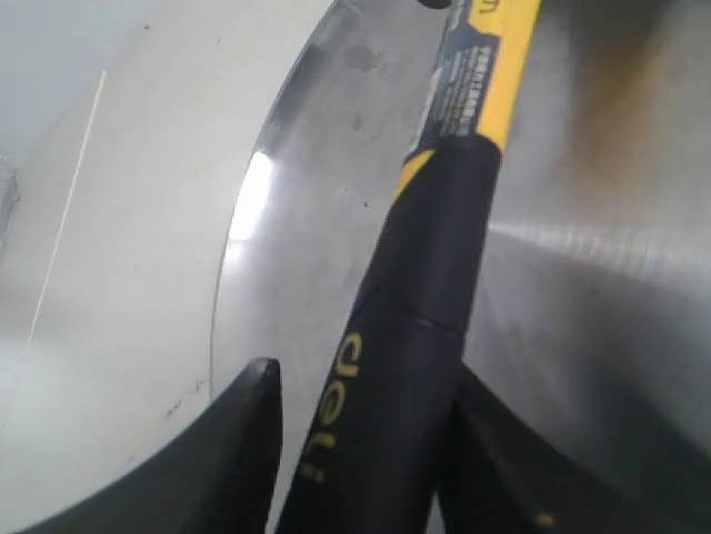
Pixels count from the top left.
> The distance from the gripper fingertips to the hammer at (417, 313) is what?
3.7 centimetres
